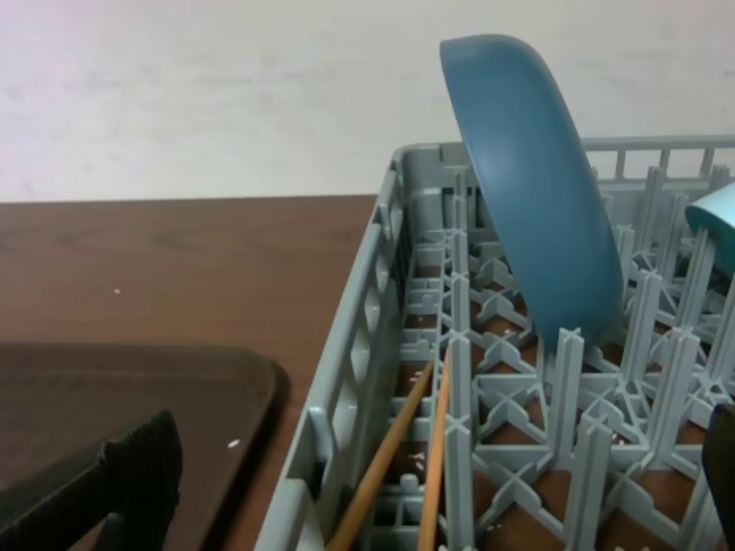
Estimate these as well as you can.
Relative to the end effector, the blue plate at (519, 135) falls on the right.
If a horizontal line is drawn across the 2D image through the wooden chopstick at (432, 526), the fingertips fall above it.
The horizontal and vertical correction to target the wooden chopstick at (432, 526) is 0.01 m left and 0.14 m down.
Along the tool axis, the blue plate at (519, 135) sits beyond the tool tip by 0.16 m.
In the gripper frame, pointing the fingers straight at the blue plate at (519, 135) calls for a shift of 0.03 m right and 0.03 m up.
